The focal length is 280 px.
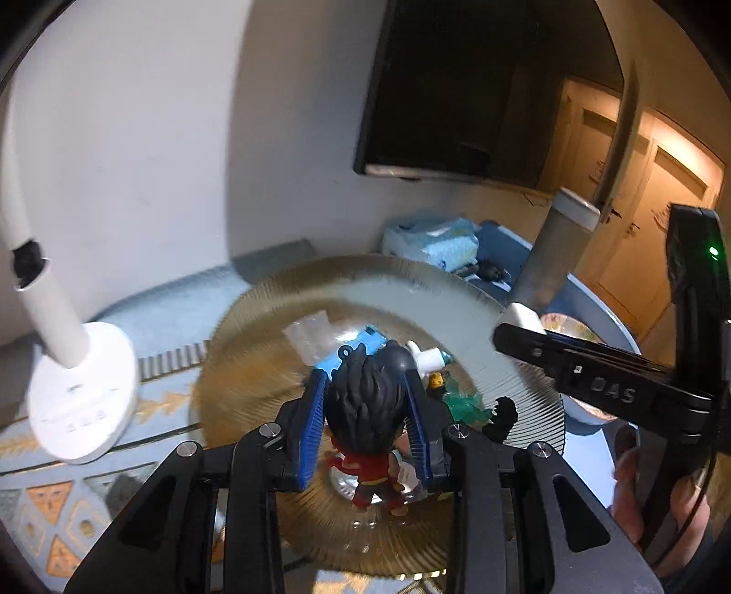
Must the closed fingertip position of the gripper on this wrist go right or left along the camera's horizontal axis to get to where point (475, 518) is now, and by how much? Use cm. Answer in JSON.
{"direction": "right", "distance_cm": 2.4}

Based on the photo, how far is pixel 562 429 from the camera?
152 millimetres

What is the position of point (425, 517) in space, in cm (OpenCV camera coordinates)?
(4.4, 14.8, 15.1)

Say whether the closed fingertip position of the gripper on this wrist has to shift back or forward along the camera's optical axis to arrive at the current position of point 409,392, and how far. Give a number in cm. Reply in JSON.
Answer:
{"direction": "back", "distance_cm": 2.7}

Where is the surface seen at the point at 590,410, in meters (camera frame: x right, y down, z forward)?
(0.289, 0.133, 0.249)

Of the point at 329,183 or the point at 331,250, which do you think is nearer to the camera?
the point at 329,183

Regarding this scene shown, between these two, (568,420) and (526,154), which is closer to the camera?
(568,420)

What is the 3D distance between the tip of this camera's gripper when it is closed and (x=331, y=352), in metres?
0.10

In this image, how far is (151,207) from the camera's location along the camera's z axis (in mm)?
206

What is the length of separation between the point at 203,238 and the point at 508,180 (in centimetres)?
39.1

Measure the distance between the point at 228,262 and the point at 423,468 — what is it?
12.07 inches

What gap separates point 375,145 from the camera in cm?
19.8

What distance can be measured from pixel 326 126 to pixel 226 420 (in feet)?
0.95

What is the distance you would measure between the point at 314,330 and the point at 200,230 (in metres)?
0.17

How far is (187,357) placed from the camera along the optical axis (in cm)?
22.8

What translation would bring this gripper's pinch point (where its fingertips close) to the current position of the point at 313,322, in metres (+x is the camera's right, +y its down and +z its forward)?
(-0.039, -0.021, 0.093)

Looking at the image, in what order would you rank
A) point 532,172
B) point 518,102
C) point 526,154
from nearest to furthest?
1. point 518,102
2. point 526,154
3. point 532,172

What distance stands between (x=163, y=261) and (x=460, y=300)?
12.66 inches

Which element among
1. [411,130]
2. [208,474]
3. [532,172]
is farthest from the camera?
[532,172]

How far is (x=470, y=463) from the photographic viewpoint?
6.1cm

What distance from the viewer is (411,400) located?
0.321 ft

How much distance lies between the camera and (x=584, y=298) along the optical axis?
1.094ft

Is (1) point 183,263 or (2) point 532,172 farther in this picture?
(2) point 532,172

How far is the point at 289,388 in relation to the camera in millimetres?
223

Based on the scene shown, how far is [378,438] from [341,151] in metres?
0.30

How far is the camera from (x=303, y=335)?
0.738 feet

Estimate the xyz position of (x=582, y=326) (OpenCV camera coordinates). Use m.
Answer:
(0.342, 0.034, 0.337)
